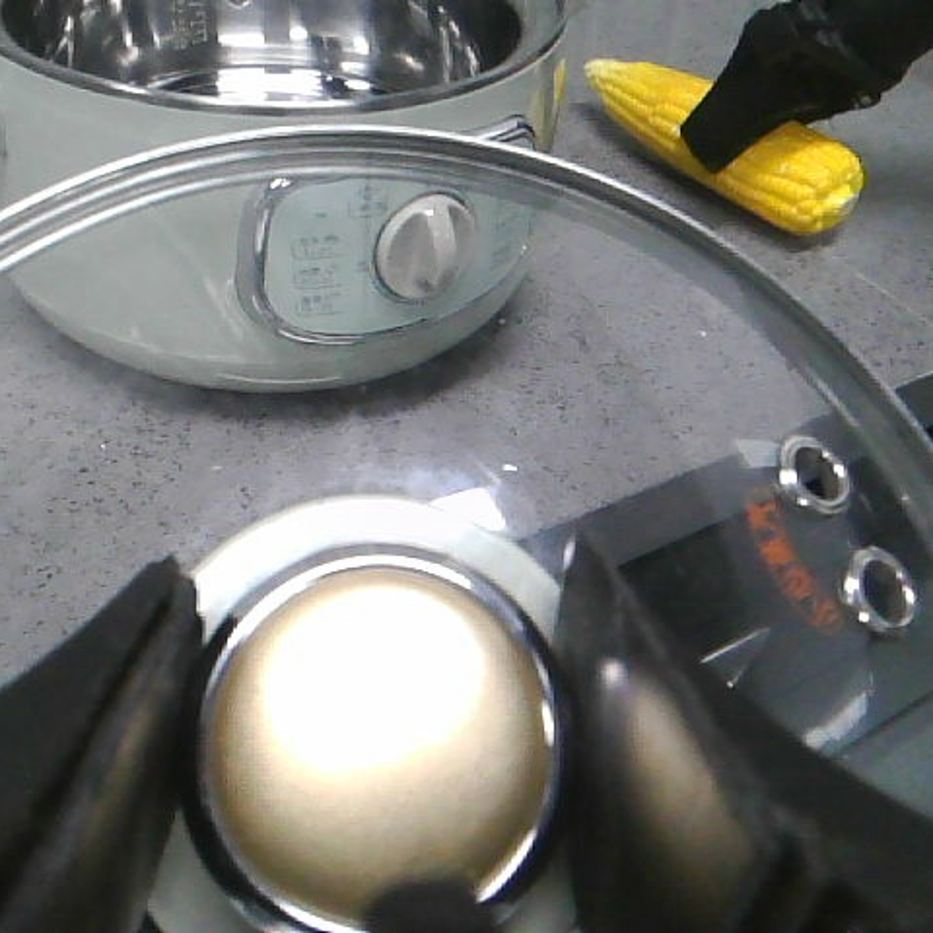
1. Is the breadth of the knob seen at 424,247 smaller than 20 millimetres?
No.
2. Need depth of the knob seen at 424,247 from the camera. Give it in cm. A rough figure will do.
Around 33 centimetres.
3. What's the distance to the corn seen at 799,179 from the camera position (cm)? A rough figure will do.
The corn seen at 799,179 sits about 49 centimetres away.
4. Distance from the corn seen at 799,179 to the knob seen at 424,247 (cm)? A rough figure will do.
26 centimetres or so.
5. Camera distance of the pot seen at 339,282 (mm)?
Depth: 334 millimetres.
